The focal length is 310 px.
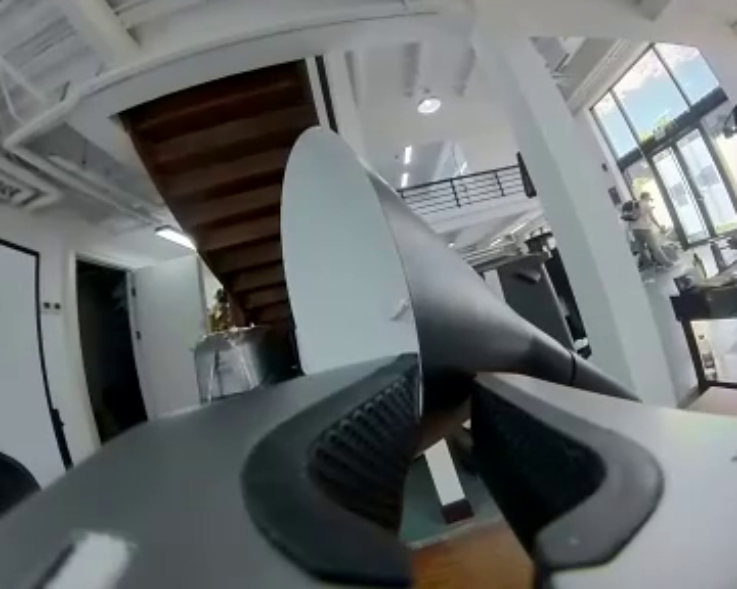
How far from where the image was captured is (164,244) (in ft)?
11.36

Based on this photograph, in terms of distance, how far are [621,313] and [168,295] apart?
4007 mm

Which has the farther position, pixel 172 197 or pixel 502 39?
pixel 172 197

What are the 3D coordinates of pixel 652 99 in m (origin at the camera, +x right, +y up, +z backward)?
(6.056, 3.980, -3.926)

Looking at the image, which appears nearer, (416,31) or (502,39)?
(502,39)

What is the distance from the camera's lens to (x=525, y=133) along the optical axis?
1190 millimetres

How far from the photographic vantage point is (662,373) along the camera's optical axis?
983 mm

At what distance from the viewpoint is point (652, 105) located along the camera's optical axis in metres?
4.01

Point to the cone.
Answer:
(385, 289)

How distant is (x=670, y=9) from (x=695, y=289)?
2.15m

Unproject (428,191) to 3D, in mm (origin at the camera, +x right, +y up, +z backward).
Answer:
(1409, 2467, -7009)

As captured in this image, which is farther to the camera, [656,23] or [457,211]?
[457,211]

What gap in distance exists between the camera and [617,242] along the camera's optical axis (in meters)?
1.02

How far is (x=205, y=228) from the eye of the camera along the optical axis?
8.193ft

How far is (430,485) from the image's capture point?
1545 millimetres

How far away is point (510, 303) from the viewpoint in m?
1.48

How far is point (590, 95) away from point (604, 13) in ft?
21.38

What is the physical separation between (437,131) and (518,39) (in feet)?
18.21
